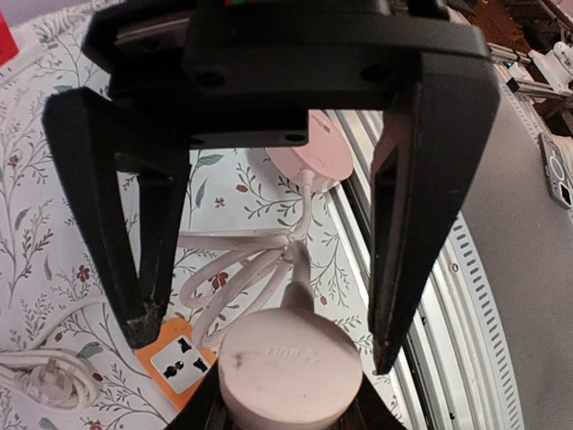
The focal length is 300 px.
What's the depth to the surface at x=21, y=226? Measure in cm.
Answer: 22.2
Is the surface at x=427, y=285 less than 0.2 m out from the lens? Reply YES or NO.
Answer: NO
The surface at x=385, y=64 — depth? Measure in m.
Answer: 0.058
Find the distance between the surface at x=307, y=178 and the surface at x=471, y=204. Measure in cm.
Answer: 23.7
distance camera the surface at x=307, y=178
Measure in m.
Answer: 0.266
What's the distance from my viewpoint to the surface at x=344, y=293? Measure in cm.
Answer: 27.1
